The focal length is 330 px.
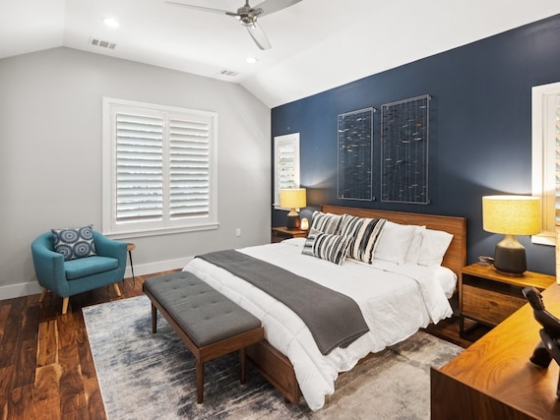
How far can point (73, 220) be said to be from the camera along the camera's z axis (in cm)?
439

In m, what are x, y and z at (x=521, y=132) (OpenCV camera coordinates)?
(2.10, -0.68, 2.84)

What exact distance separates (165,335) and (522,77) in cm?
389

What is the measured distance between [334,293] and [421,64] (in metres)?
2.77

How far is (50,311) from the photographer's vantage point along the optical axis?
3.69 meters

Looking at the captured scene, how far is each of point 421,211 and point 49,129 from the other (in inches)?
180

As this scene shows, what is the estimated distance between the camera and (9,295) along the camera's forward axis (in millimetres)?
4054

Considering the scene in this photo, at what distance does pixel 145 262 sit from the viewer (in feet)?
16.3

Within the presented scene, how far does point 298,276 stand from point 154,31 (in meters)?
3.16

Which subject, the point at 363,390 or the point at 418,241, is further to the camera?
the point at 418,241

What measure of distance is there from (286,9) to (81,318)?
3.74m

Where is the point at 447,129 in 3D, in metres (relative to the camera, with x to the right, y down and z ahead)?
(1.74, -0.84, 3.40)

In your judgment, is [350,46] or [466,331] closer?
[466,331]

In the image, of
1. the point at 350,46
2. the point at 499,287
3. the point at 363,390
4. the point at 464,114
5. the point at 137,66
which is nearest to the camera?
the point at 363,390

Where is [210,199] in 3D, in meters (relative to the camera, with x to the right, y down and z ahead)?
(-1.14, -0.18, 5.48)

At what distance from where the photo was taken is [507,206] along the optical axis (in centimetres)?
258

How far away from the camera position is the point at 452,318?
128 inches

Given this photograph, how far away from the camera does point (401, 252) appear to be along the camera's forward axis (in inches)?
129

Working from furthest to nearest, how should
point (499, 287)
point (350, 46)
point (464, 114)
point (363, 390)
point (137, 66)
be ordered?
point (137, 66) → point (350, 46) → point (464, 114) → point (499, 287) → point (363, 390)

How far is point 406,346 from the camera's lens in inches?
110

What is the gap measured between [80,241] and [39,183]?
86 centimetres

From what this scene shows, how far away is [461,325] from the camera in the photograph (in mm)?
2867

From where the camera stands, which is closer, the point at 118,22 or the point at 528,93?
the point at 528,93
